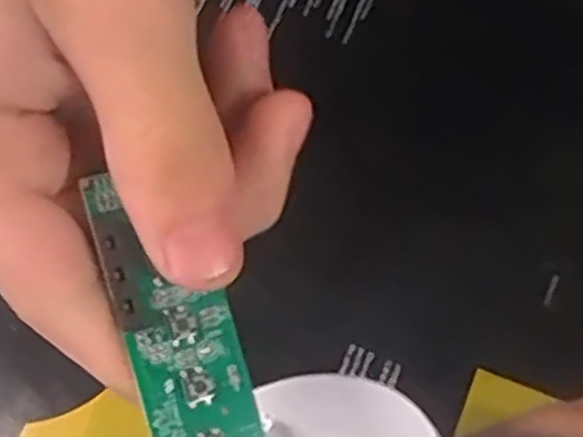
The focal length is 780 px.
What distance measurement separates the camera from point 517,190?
330mm

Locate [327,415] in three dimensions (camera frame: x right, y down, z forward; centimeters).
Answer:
(1.0, 5.4, 21.3)

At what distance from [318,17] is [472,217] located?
0.355ft

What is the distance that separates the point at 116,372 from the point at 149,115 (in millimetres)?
47

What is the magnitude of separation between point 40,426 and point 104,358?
0.506 feet

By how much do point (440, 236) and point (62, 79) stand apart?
22.0 cm

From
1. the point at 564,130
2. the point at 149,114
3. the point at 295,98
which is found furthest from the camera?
the point at 564,130

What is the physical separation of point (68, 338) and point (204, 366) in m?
0.026

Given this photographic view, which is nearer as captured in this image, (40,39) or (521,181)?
(40,39)

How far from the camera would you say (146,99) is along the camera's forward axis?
0.132 meters

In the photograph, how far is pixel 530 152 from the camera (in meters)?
0.330

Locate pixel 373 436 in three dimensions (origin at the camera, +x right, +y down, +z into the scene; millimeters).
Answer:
(22, 58, 205)

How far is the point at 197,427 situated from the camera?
0.143 metres

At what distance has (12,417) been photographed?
274 millimetres

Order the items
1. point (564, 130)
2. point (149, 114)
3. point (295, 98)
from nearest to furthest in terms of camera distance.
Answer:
point (149, 114), point (295, 98), point (564, 130)

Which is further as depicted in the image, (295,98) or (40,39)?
(295,98)

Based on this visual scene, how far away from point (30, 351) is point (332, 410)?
5.13 inches

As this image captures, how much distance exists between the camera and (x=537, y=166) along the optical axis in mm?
330

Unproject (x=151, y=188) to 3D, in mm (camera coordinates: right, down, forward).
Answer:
(-24, -5, 133)

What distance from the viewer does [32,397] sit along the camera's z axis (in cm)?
27.7

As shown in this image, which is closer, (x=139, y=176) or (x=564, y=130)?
(x=139, y=176)

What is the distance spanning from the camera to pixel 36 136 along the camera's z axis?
0.137m

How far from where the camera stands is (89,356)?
138 millimetres
